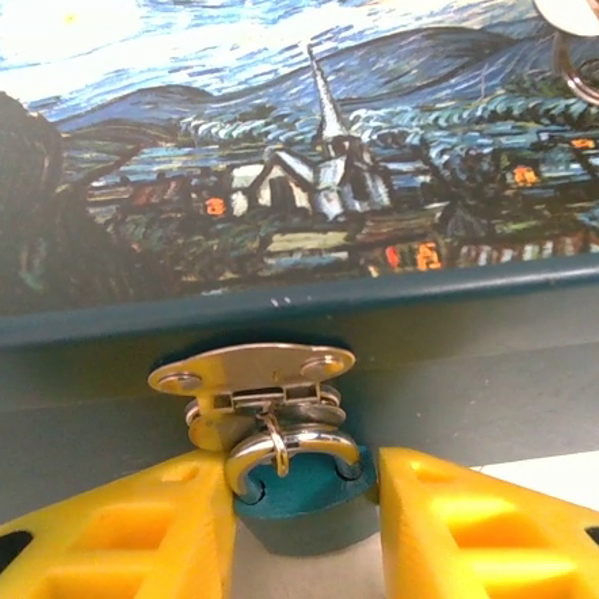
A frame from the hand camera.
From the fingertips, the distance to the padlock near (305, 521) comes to 0.7 centimetres.
